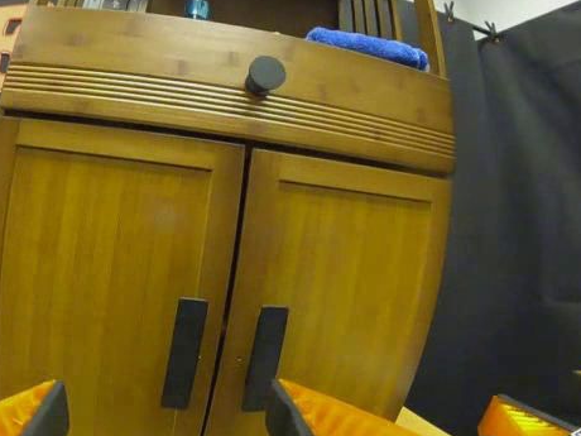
### What depth does the camera see the spot at [120, 421] at (centimetres)? Answer in JSON.
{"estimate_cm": 39.7}

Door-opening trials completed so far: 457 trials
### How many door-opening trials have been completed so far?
A total of 457 trials have been completed so far.

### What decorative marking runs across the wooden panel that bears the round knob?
A band of parallel horizontal grooves runs across the panel.

### How far back is the spot at [471, 135] relative to the brown bamboo double-door shoe cabinet at [124, 284], as seen by the camera (centimetres)? Answer in JSON.
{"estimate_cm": 80.3}

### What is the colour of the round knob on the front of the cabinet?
The round knob is black.

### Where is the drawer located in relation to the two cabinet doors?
The drawer is located directly above the two cabinet doors.

